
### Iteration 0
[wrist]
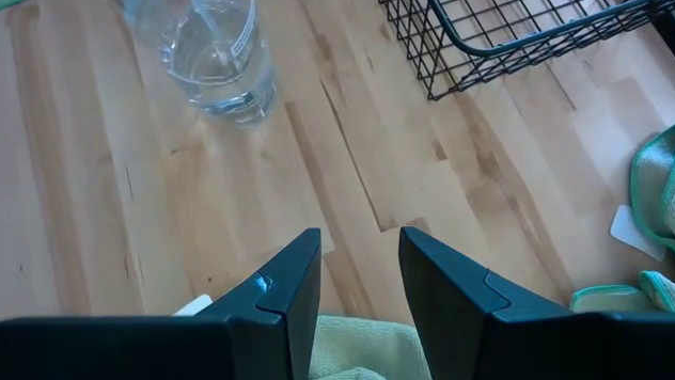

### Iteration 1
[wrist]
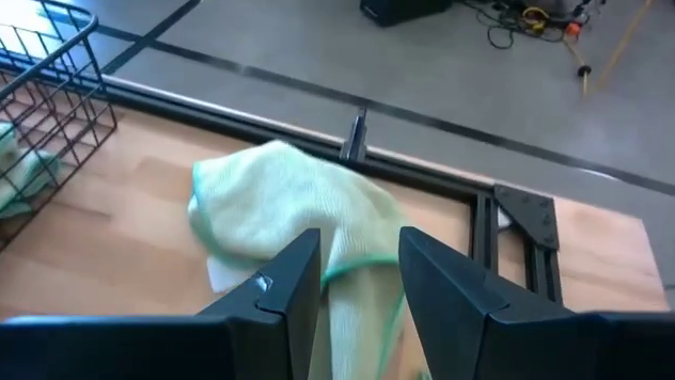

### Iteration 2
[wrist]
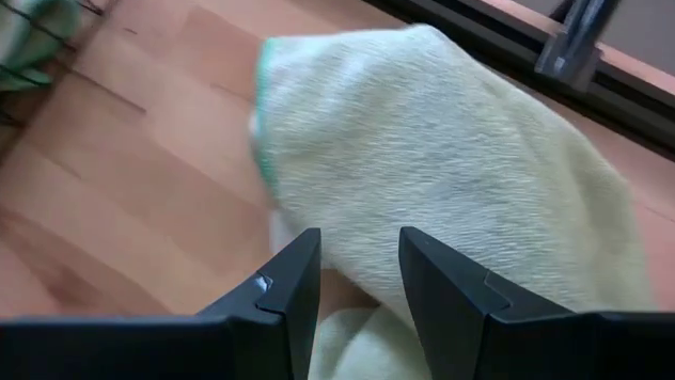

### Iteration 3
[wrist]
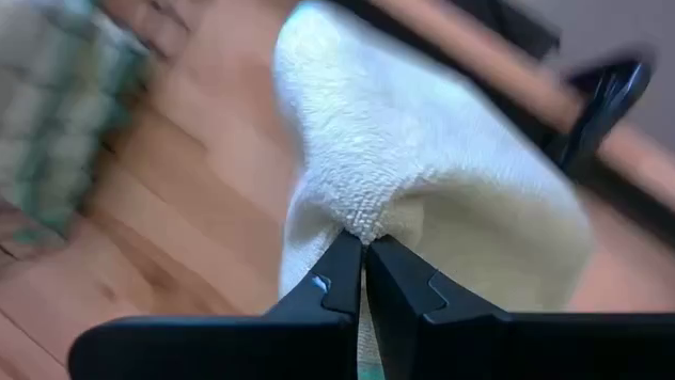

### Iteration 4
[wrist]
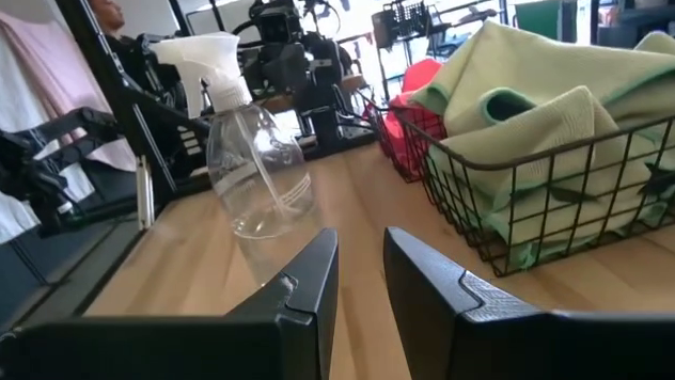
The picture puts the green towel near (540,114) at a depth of 239 mm.
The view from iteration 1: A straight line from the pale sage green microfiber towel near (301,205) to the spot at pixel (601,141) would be 2020 mm long.
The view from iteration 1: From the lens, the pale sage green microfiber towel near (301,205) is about 252 mm away.
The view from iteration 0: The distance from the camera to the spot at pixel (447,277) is 74 mm.
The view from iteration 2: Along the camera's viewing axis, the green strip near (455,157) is 136 mm out.
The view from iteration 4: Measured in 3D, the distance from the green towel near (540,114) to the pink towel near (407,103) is 194 mm.
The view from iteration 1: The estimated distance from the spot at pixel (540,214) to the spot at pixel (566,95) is 1981 mm.
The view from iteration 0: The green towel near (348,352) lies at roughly 285 mm from the camera.
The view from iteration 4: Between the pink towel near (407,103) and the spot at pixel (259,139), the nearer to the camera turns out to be the spot at pixel (259,139).
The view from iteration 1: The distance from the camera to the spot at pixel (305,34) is 1946 mm.
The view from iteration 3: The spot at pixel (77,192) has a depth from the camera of 273 mm.
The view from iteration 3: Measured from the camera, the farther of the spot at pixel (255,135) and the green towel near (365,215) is the spot at pixel (255,135).
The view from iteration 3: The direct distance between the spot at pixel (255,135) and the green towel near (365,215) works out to 178 mm.
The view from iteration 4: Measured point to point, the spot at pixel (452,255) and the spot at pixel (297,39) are 381 mm apart.
